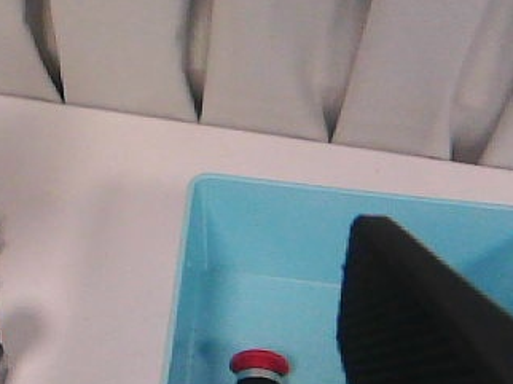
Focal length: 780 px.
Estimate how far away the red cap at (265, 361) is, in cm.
48.4
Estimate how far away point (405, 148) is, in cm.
67.6
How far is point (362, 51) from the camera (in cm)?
59.6
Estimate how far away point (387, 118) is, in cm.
64.9
